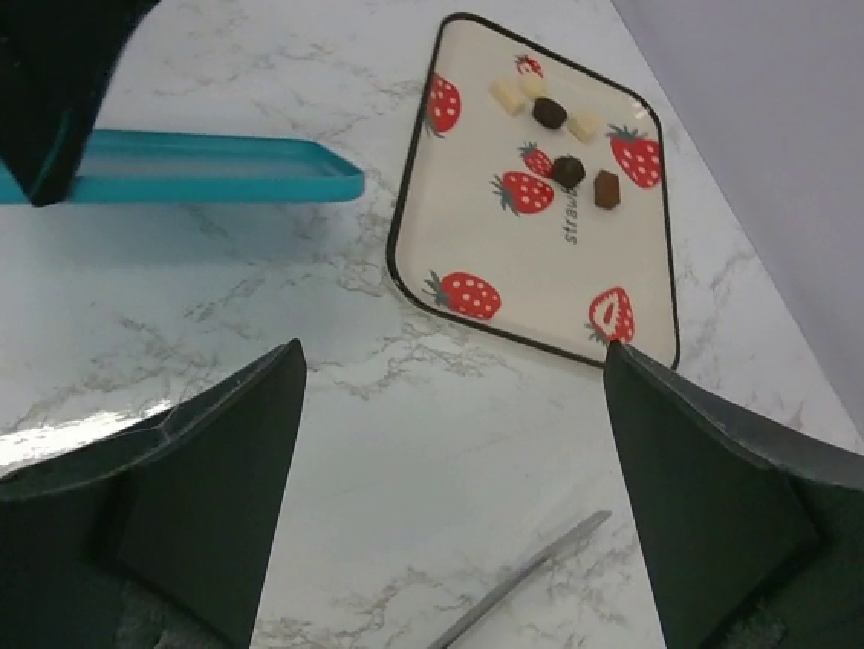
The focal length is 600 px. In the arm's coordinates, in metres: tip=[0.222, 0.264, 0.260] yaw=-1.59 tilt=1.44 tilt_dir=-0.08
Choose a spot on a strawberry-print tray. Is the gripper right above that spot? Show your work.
Strawberry-print tray: pixel (502, 251)
Where the gripper would land: (285, 531)
Offset right in the image ≈ 0.142 m
Offset up in the image ≈ 0.225 m
Image right, in the arm's axes = (cos(yaw), sin(yaw)) = (cos(-1.59), sin(-1.59)) = (-0.019, -1.000)
Image up, in the arm's axes = (-sin(yaw), cos(yaw)) = (1.000, -0.019)
Move = offset right × image right + offset up × image up = 0.142 × (-0.019, -1.000) + 0.225 × (1.000, -0.019) = (0.222, -0.146) m
Target = tip + move = (0.222, 0.264) + (0.222, -0.146) = (0.444, 0.118) m
Distance to move = √(0.222² + (-0.146)²) = 0.266 m
Lined up (within 0.02 m)? 0.266 ≥ 0.02, so no
